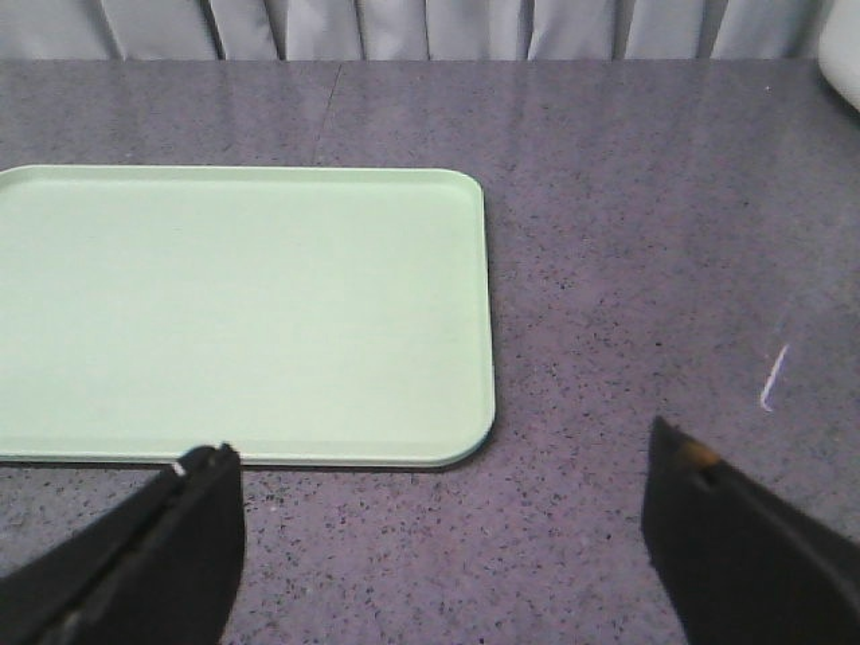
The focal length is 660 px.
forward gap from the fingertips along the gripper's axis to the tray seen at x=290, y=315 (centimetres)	27.8
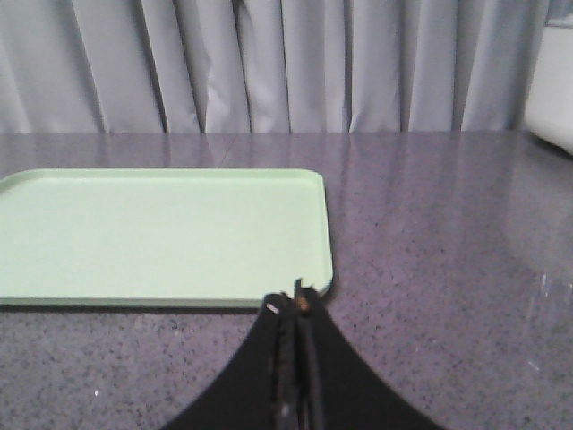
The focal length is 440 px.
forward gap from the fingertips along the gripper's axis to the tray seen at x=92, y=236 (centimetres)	27.4
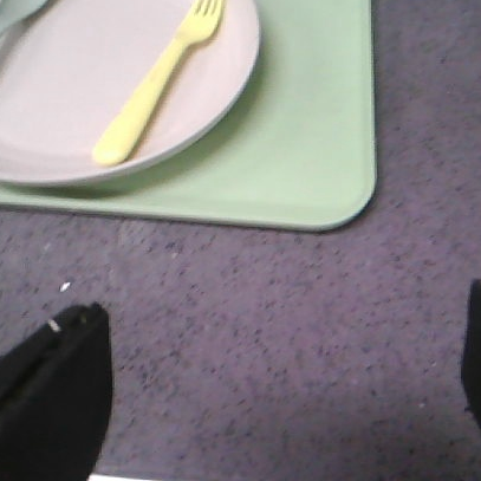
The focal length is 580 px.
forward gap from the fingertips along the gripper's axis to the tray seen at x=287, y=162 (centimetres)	22.4
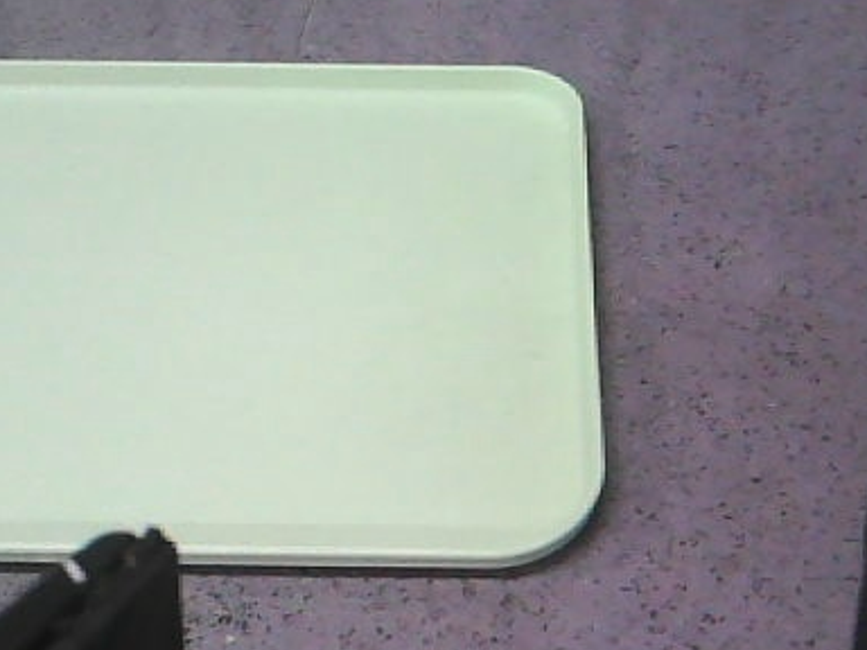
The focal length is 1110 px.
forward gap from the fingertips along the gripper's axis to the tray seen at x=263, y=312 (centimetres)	27.7
